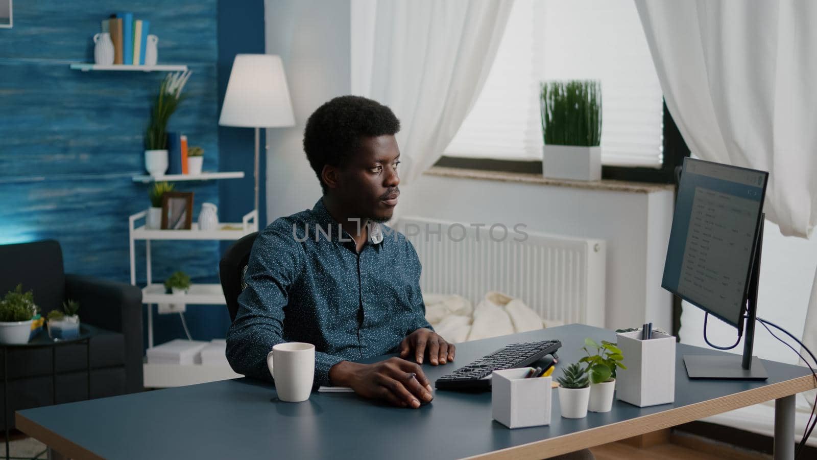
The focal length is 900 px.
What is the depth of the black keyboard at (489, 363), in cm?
191.4
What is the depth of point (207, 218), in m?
4.512
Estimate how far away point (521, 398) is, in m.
1.589
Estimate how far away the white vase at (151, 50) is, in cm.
453.9
